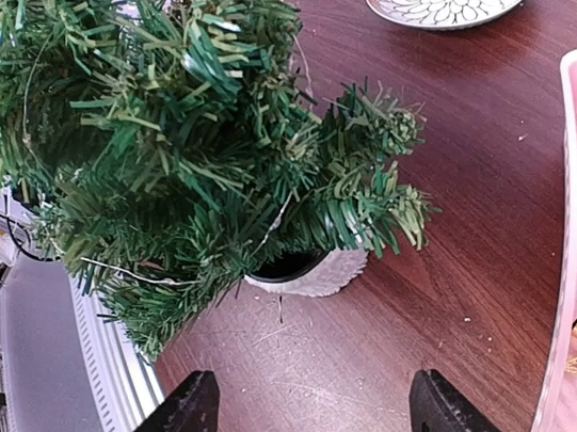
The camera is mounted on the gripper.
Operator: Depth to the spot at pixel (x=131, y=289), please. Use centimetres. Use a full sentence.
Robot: The spot at pixel (x=131, y=289) lies at roughly 15.8 cm from the camera.
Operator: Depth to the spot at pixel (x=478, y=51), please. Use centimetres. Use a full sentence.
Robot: The spot at pixel (x=478, y=51) lies at roughly 29.6 cm from the camera.
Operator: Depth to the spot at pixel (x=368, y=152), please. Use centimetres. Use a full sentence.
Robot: The spot at pixel (x=368, y=152) lies at roughly 15.2 cm from the camera.
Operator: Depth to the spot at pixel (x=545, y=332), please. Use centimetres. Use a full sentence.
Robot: The spot at pixel (x=545, y=332) lies at roughly 19.0 cm from the camera.
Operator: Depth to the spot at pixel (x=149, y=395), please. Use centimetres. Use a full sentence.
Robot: The spot at pixel (x=149, y=395) lies at roughly 34.5 cm from the camera.
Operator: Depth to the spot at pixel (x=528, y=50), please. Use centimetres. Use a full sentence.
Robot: The spot at pixel (x=528, y=50) lies at roughly 26.6 cm from the camera.
